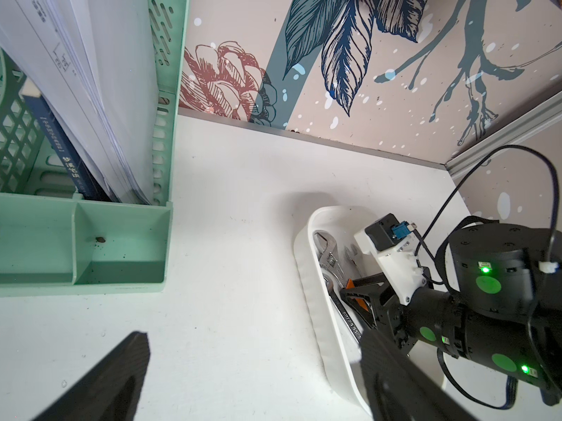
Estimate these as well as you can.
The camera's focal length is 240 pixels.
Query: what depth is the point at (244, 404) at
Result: 27.0 cm.
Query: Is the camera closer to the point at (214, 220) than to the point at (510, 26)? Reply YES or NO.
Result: YES.
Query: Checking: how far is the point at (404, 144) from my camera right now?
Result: 68.8 cm.
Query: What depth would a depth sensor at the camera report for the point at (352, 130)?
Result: 60.1 cm.
